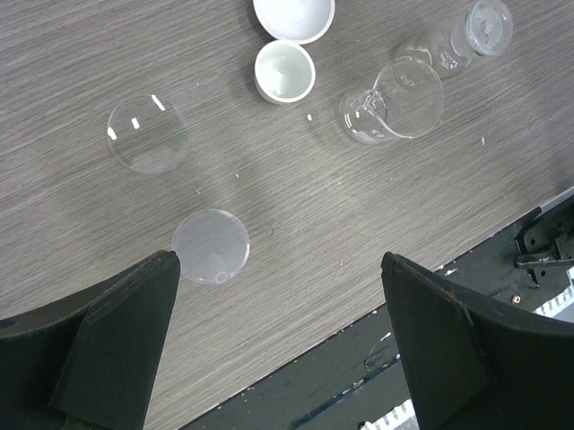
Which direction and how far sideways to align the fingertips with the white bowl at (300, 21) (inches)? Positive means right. +0.6
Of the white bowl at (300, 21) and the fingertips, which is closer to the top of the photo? the white bowl at (300, 21)
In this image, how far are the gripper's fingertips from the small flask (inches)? 8.6
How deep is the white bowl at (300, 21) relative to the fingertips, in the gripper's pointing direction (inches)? 8.6
